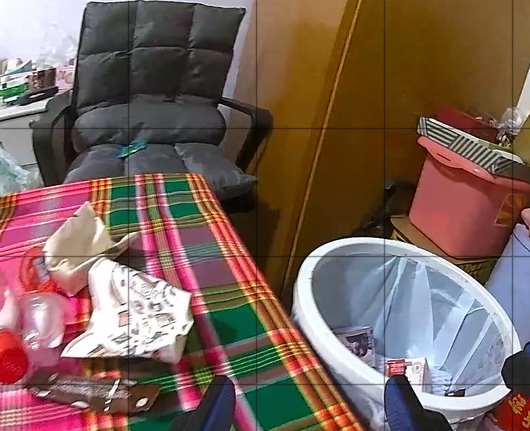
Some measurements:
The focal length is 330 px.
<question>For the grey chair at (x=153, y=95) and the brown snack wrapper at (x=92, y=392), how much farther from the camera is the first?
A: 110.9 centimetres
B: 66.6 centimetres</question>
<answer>B: 66.6 centimetres</answer>
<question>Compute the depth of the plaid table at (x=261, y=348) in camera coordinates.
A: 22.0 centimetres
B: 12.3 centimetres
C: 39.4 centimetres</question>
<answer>A: 22.0 centimetres</answer>
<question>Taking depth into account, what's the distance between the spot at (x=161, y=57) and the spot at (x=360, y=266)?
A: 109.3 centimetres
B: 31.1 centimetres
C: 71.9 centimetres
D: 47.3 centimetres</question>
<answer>C: 71.9 centimetres</answer>
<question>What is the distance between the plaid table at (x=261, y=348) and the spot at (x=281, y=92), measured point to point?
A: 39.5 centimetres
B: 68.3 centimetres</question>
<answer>B: 68.3 centimetres</answer>
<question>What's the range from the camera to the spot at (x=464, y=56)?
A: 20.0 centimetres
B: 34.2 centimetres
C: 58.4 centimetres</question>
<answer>C: 58.4 centimetres</answer>
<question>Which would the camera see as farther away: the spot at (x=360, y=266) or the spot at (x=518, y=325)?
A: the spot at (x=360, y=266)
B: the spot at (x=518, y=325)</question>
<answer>B: the spot at (x=518, y=325)</answer>
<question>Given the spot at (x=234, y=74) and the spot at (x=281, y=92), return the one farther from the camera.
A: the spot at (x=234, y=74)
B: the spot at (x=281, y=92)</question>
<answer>A: the spot at (x=234, y=74)</answer>
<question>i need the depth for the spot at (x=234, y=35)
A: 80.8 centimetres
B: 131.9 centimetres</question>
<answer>A: 80.8 centimetres</answer>
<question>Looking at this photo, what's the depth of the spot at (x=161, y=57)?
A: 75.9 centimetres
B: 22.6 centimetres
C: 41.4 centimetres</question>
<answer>A: 75.9 centimetres</answer>
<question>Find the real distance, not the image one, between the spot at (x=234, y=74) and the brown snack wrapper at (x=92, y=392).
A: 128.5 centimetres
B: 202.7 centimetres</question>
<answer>A: 128.5 centimetres</answer>
